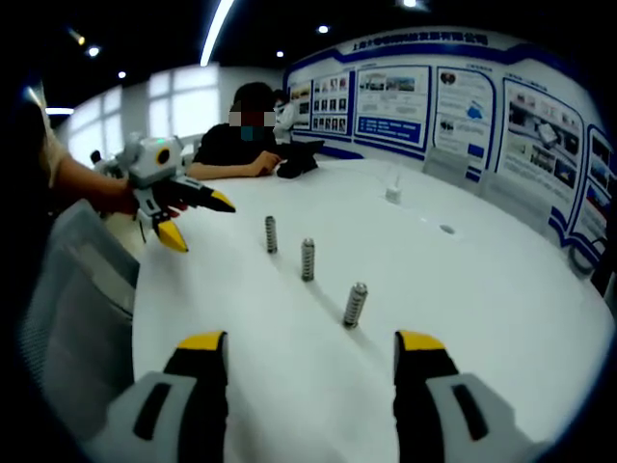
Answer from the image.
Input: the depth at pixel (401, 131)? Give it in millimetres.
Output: 1993 mm
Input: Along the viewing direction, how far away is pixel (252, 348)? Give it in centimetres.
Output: 17.0 cm
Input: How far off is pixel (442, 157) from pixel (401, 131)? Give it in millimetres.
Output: 720 mm
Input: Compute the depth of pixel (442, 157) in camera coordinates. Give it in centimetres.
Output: 150.5 cm
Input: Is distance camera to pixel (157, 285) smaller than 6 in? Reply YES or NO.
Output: NO
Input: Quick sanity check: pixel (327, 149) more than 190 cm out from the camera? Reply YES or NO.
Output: YES
